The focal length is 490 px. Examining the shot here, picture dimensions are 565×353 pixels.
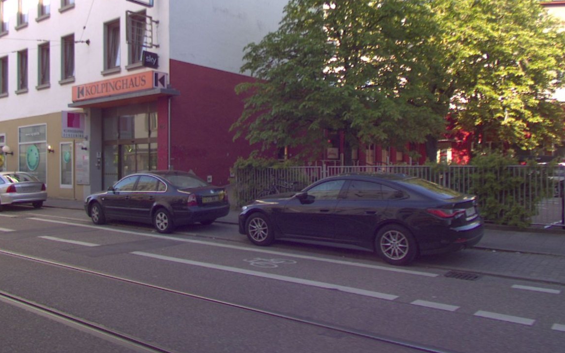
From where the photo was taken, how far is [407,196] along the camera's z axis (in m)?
8.21

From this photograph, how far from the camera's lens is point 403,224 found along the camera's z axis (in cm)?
859

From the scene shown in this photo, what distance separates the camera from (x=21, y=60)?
23548 millimetres

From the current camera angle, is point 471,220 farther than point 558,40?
No

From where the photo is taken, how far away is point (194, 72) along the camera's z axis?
709 inches

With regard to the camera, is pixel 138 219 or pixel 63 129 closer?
pixel 138 219

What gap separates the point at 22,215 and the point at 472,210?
14.5 meters

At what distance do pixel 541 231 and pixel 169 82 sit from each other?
12.0 metres

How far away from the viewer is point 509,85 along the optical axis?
2989cm

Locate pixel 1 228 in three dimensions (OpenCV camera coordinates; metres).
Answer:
(-7.58, 1.37, 12.40)

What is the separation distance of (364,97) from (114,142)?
10.9 meters

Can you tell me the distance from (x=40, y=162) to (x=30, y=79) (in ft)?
13.4

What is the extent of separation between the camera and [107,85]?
700 inches

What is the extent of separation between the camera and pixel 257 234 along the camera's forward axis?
10092 millimetres

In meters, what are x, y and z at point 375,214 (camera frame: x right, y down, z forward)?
(1.55, 0.62, 8.53)

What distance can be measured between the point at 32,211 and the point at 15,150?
306 inches

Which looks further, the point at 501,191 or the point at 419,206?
the point at 501,191

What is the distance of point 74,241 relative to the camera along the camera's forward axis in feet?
33.7

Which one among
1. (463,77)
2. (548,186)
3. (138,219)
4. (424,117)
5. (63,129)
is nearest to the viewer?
(548,186)

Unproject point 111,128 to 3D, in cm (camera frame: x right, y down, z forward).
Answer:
(-750, -202, 2058)

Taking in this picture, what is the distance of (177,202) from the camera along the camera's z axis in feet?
36.8

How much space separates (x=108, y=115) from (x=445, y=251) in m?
15.7

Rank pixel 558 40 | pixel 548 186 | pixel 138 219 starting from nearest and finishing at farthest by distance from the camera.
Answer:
1. pixel 548 186
2. pixel 138 219
3. pixel 558 40
